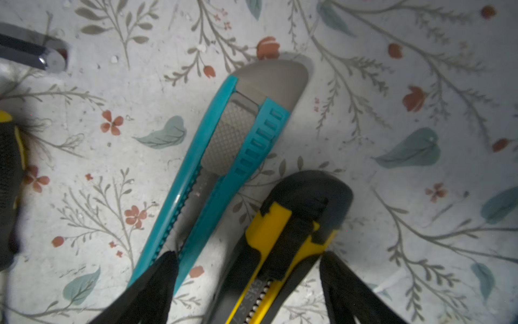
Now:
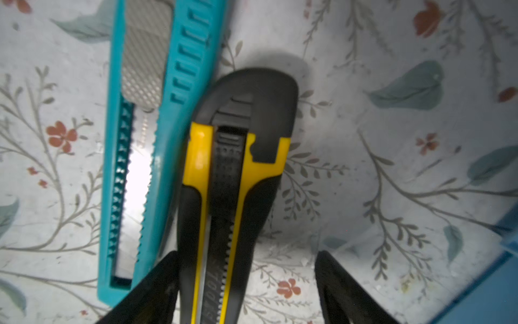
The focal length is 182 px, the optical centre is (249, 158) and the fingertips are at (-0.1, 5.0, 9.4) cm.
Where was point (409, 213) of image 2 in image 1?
[433, 254]
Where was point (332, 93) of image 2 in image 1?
[344, 162]
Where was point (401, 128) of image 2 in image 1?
[409, 182]
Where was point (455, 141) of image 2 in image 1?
[461, 187]
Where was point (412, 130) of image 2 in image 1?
[419, 183]
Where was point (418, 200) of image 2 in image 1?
[439, 242]
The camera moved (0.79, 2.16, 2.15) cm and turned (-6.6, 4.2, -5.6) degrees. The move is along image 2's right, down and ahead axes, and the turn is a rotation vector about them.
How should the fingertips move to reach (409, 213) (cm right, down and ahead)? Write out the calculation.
Same point in image 1: (433, 254)
Lens distortion: small, but non-square pixels can throw off triangulation
Depth ≈ 9.6 cm
Right of the camera = (x − centre x) × depth / focal length = (409 − 249) × 9.6 / 182 = 8.4 cm
Down from the camera = (y − centre y) × depth / focal length = (213 − 158) × 9.6 / 182 = 2.9 cm
Offset = (right, down, depth) − fingertips = (8.4, 2.9, 9.6) − (-0.1, 5.0, 9.4) = (8.5, -2.1, 0.2) cm
Between the fingers? no
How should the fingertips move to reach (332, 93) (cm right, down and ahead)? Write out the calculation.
Same point in image 1: (344, 162)
Lens distortion: small, but non-square pixels can throw off triangulation
Depth ≈ 7.9 cm
Right of the camera ≈ 3.6 cm
Down from the camera ≈ -2.6 cm
Offset = (right, down, depth) − fingertips = (3.6, -2.6, 7.9) − (-0.1, 5.0, 9.4) = (3.7, -7.6, -1.5) cm
Between the fingers? no
